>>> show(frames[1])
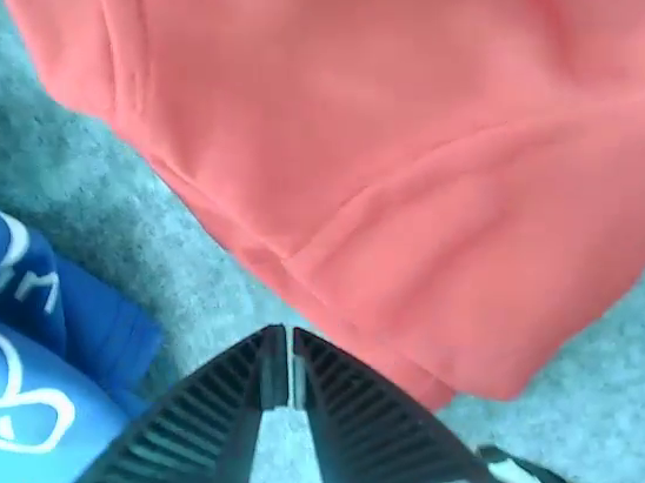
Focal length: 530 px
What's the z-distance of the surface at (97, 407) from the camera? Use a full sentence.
From the viewpoint of this photo, the surface at (97, 407) is 14.0cm away.

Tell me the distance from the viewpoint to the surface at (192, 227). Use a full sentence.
The depth of the surface at (192, 227) is 17.2cm.

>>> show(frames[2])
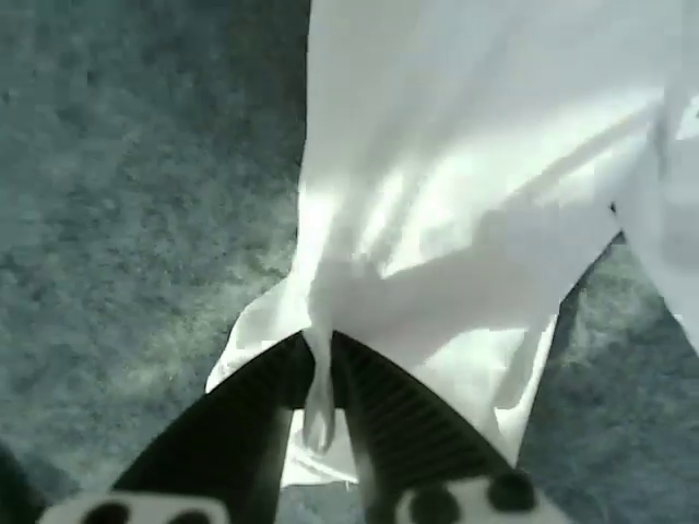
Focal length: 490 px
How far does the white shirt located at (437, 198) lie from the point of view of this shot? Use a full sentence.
The depth of the white shirt located at (437, 198) is 14.8cm.

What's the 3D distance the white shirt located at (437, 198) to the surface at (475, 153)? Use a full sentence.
The straight-line distance between the white shirt located at (437, 198) and the surface at (475, 153) is 1.7cm.

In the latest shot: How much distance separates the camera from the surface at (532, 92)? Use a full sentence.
The range from the camera to the surface at (532, 92) is 14.0cm.

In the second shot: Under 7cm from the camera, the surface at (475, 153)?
no

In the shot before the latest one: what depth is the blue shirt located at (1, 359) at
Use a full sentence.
The depth at the blue shirt located at (1, 359) is 11.3cm.

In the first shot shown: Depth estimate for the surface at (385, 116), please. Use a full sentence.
In camera coordinates, the surface at (385, 116) has a depth of 15.8cm.

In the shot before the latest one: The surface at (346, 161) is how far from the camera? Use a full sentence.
The range from the camera to the surface at (346, 161) is 16.2cm.

